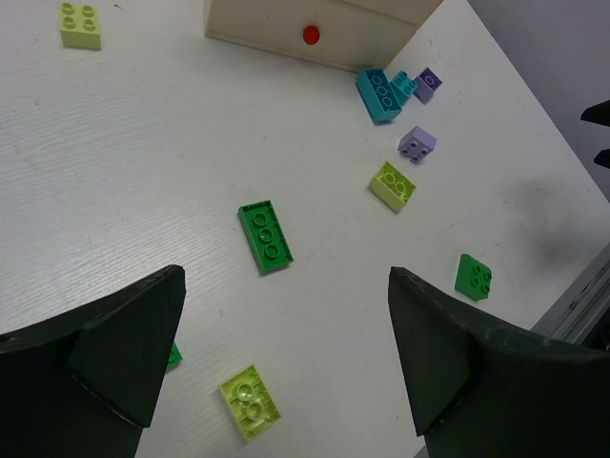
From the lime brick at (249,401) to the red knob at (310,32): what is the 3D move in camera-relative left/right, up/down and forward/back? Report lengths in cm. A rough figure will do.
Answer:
Right 5 centimeters, up 35 centimeters and forward 12 centimeters.
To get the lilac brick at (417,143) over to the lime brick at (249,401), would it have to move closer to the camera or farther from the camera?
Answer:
Closer.
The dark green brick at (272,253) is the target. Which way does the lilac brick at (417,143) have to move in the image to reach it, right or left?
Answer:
Left.
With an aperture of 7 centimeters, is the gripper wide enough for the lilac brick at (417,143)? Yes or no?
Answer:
Yes.
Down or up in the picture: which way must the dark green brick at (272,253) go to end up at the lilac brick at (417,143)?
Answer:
Up.
